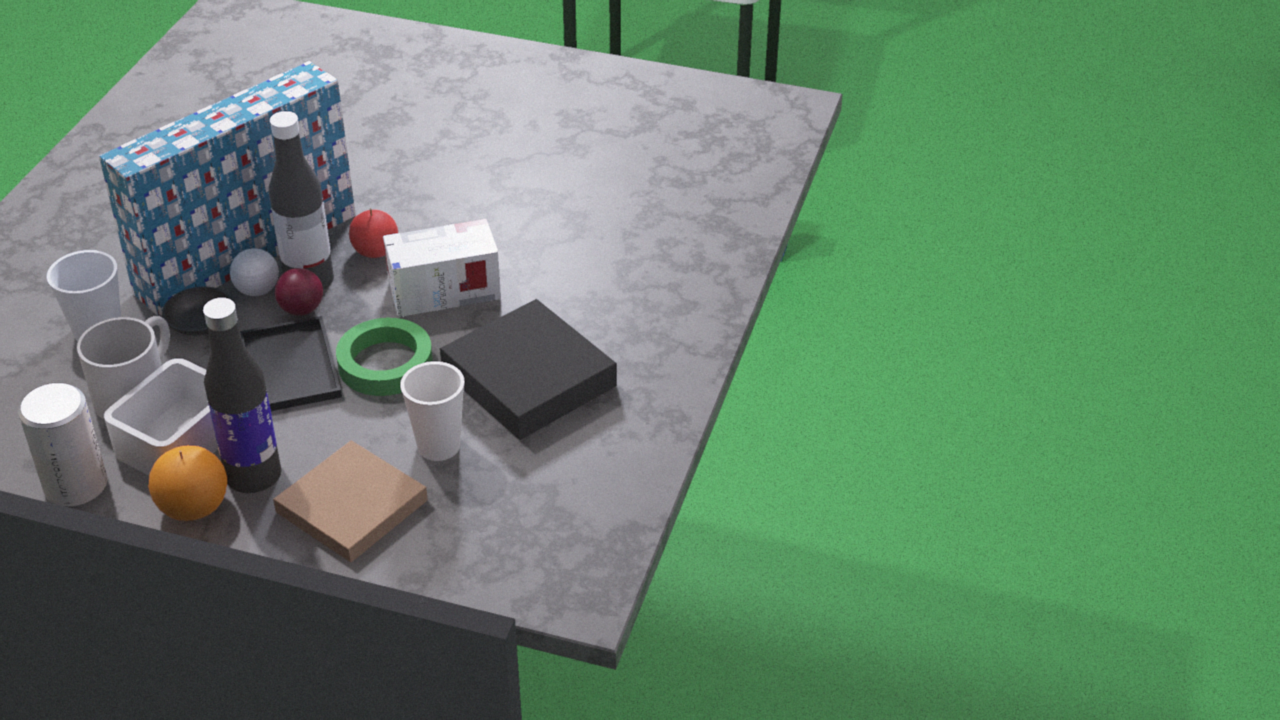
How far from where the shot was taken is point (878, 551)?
9.865 feet

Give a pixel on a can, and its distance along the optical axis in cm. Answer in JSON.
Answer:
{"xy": [63, 444], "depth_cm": 175.6}

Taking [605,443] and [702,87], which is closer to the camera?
[605,443]

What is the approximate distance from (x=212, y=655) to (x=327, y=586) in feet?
0.520

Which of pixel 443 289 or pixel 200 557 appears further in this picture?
pixel 443 289

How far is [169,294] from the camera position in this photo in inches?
80.38

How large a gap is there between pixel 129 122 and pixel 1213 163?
250.0 centimetres

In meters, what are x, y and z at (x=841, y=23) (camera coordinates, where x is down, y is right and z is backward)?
(-0.839, 0.503, -4.320)

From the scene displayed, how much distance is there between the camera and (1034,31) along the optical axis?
14.091 ft

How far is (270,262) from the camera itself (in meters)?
2.053

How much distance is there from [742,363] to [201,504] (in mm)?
1734

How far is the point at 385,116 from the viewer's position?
2365mm

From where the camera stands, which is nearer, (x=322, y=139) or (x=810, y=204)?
(x=322, y=139)

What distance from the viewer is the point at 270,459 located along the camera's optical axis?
1.822 meters

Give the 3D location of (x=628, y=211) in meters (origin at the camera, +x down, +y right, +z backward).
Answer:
(-0.189, -0.015, -2.207)

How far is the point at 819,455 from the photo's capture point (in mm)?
3182

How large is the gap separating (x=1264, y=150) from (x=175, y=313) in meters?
2.744

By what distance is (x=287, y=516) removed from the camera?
1.800m
